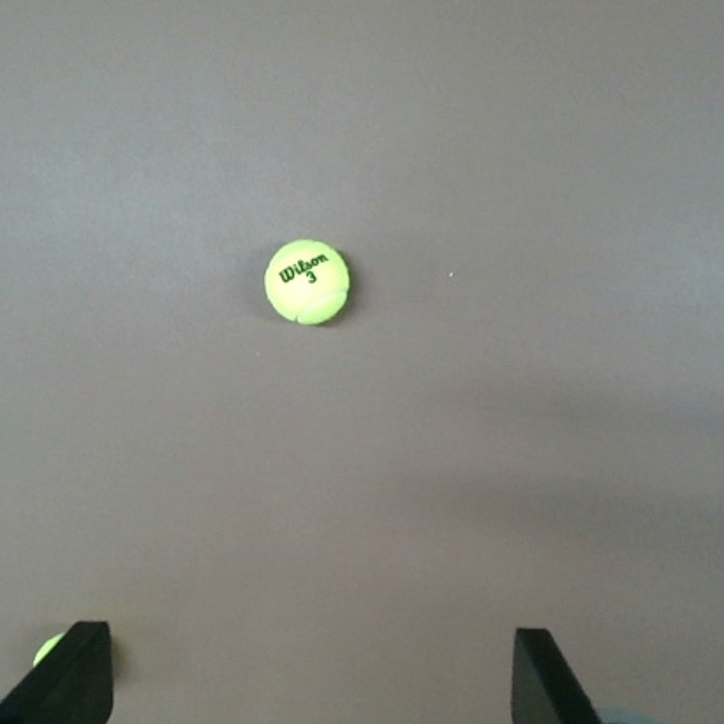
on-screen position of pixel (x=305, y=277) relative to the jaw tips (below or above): Above.
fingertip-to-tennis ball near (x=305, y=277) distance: 40.9 centimeters.
